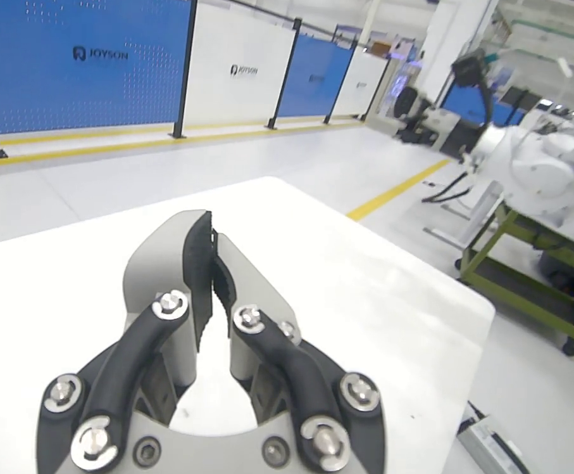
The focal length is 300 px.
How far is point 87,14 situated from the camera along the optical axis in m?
1.58

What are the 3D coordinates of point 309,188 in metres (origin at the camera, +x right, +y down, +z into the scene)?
(0.178, -0.390, 2.529)

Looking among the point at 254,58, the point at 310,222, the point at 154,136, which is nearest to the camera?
the point at 310,222

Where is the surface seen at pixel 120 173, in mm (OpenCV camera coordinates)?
(-1051, -407, 1767)

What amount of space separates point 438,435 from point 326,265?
29.8 cm

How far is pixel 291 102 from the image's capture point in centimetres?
375.6

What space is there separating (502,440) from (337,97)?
170.13 inches

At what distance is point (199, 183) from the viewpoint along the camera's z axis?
6.605ft

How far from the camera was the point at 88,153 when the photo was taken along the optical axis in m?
1.84

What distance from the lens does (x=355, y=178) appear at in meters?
3.02

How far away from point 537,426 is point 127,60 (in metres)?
2.98

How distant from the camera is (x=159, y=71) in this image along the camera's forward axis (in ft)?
7.14

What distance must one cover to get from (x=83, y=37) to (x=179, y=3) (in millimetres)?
767

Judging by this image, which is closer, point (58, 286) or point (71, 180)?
point (58, 286)

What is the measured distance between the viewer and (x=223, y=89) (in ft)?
9.21

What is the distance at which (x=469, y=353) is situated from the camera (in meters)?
0.53

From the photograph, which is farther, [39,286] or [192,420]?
[39,286]

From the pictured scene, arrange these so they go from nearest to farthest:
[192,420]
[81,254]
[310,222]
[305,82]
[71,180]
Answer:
[192,420], [81,254], [310,222], [71,180], [305,82]

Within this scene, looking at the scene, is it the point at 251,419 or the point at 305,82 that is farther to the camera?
the point at 305,82

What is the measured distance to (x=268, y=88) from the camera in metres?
3.31

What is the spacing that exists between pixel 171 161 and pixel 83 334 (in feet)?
6.67

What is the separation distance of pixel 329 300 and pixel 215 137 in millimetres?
2593

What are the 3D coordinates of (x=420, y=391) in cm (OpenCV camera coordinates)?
(17.4, 20.2, 42.7)
